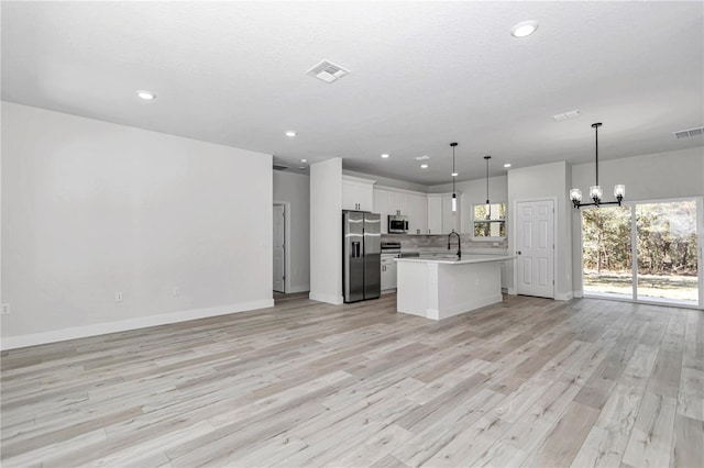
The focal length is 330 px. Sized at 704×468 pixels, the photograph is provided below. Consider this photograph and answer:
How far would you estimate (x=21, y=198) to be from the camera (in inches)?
154

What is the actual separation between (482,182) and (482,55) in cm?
627

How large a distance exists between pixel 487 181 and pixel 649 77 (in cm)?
513

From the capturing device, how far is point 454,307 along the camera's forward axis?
548 cm

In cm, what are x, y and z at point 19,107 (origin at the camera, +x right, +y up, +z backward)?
(-398, 152, -393)

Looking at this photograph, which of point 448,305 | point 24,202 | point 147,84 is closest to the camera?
point 147,84

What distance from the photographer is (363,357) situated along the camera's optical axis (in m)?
3.52

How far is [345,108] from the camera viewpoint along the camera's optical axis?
3.95m

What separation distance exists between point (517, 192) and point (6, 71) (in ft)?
27.0

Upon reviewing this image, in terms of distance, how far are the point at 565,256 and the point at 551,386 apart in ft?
15.7

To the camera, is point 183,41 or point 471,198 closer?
point 183,41

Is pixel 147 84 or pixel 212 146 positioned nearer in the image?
pixel 147 84

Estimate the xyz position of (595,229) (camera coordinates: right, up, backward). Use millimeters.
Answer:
(5109, 104, -6887)

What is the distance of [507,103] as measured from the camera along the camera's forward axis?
3.81 meters

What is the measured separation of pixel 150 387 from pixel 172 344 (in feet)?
3.97

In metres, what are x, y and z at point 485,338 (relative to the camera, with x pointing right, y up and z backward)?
(1.69, -1.33, -4.16)

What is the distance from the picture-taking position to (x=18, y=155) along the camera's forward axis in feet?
12.8

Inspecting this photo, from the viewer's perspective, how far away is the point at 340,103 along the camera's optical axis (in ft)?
12.5

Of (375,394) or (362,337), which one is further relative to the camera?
(362,337)

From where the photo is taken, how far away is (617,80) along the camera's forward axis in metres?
3.25

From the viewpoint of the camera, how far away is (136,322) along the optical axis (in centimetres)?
470

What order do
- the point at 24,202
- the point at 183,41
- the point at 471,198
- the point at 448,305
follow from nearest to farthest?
the point at 183,41, the point at 24,202, the point at 448,305, the point at 471,198

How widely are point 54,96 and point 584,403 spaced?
19.6ft
